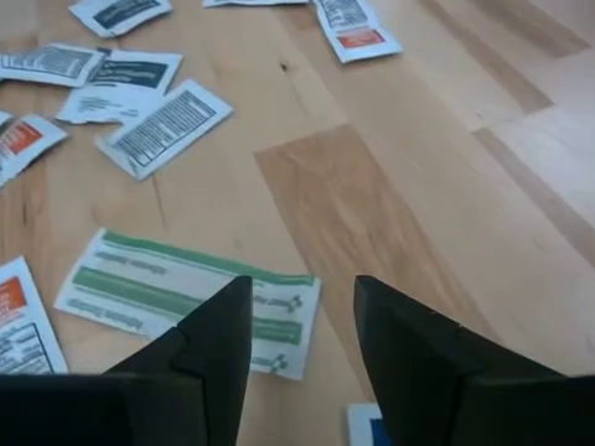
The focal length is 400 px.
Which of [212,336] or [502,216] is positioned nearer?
[212,336]

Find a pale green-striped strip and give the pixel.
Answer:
[186,301]

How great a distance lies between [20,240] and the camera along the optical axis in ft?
0.487

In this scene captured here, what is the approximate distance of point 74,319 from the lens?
0.131m

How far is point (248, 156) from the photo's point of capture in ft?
0.559

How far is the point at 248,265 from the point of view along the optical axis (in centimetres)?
14.2

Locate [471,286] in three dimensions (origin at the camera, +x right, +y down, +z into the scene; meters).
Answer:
(0.058, 0.021, 0.138)

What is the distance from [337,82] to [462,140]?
0.064m

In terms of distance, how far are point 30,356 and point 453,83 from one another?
0.206 meters

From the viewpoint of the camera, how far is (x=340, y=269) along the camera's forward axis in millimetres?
141

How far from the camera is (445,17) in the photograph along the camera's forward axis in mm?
223

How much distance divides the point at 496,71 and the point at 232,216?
145 mm

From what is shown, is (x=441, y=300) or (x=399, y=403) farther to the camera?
(x=441, y=300)

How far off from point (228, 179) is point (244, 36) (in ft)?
0.326

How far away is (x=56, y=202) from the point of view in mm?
158

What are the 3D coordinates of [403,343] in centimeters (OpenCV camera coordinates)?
(2.0, 2.3, 7.6)

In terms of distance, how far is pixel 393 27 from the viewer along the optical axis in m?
0.219

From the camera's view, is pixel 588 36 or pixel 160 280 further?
pixel 588 36
